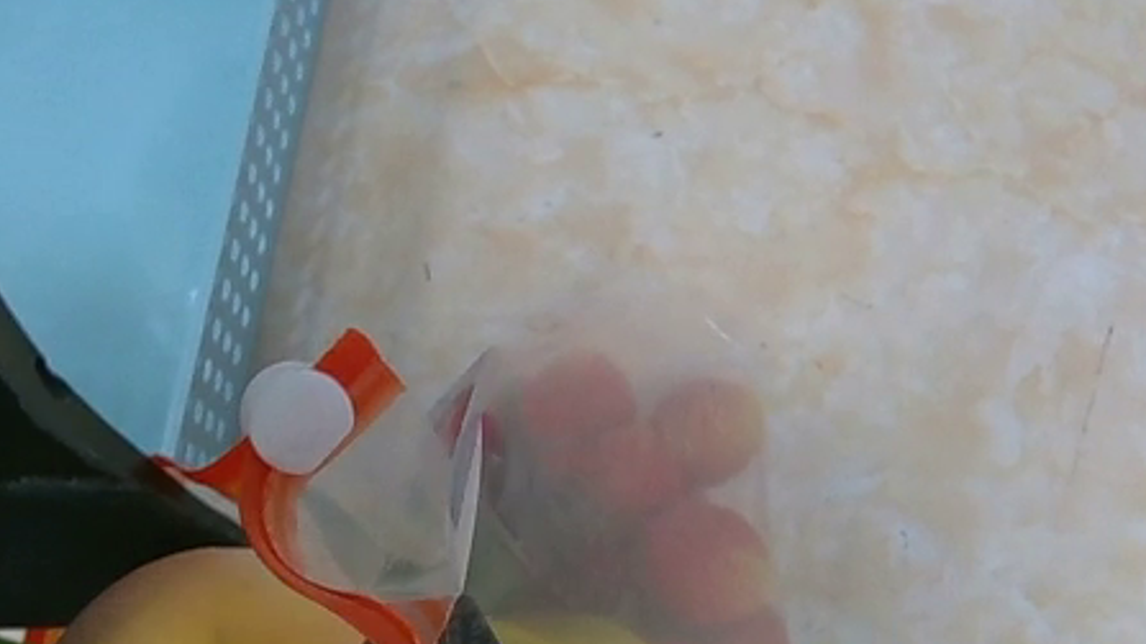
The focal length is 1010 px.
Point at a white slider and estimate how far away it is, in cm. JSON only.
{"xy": [288, 414], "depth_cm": 15.3}
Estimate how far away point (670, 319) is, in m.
0.398
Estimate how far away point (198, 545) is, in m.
0.195
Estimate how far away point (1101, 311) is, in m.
0.388
